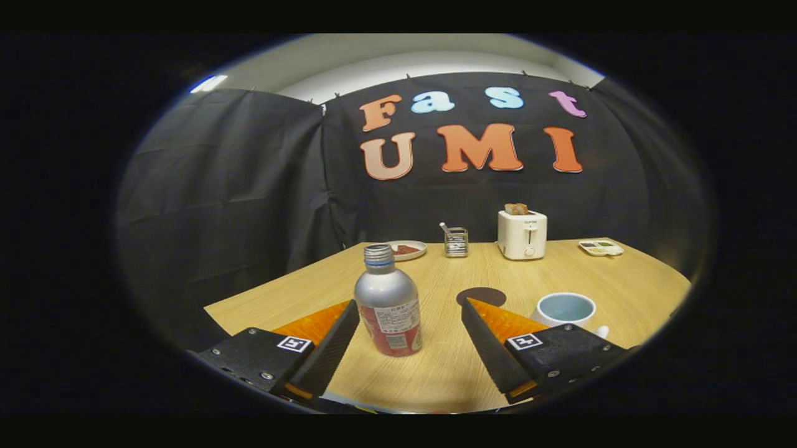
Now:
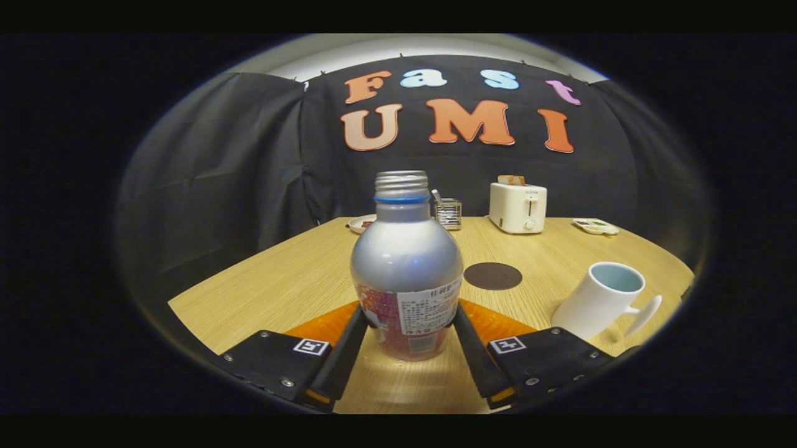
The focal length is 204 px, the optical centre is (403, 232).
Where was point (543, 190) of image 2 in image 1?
[542, 218]
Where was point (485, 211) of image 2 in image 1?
[496, 236]
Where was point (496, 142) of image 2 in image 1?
[505, 168]
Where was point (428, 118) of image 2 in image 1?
[440, 146]
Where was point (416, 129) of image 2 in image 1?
[430, 158]
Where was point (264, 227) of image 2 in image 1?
[294, 248]
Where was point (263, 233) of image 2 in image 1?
[293, 254]
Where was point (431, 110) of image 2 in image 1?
[442, 138]
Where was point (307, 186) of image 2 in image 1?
[333, 212]
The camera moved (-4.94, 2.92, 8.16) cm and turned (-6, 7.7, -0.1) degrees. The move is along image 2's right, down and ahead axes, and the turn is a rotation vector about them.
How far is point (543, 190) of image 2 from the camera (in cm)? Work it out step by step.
Match in image 1: (542, 218)
Lens distortion: too large to triangulate
Depth by eye ≈ 46.1 cm
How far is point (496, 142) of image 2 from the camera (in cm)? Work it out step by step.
Match in image 1: (505, 168)
Lens distortion: too large to triangulate
Depth by eye ≈ 75.5 cm
